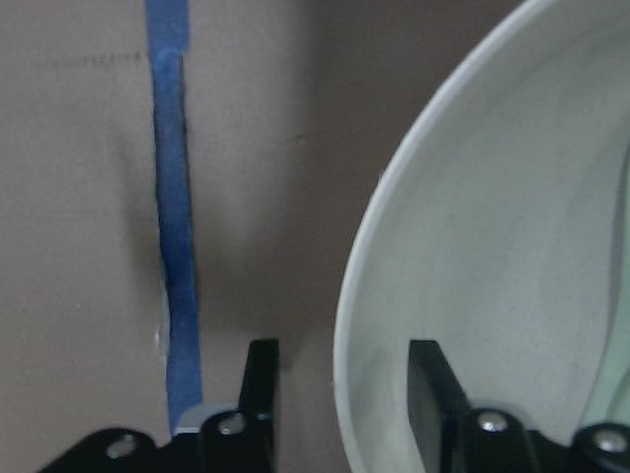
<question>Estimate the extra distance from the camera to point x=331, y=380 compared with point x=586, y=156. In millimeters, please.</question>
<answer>25 mm</answer>
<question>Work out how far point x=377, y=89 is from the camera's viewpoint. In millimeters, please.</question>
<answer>147 mm</answer>
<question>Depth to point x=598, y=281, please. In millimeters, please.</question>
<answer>164 mm</answer>
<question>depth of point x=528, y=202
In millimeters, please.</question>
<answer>154 mm</answer>
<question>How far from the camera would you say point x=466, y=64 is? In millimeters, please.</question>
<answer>143 mm</answer>
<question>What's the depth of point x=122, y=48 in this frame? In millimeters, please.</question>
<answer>140 mm</answer>
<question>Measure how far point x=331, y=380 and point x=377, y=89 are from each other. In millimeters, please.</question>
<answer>83 mm</answer>
